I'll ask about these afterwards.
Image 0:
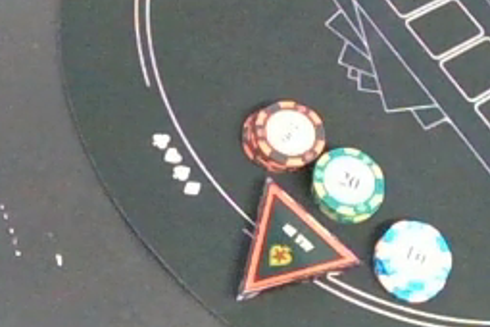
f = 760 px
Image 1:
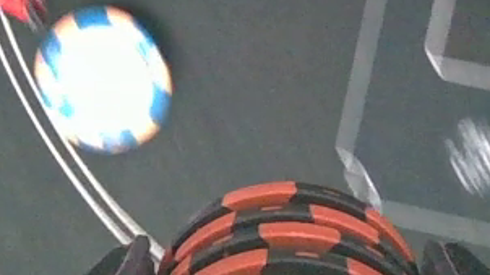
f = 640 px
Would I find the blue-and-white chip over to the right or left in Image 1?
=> Left
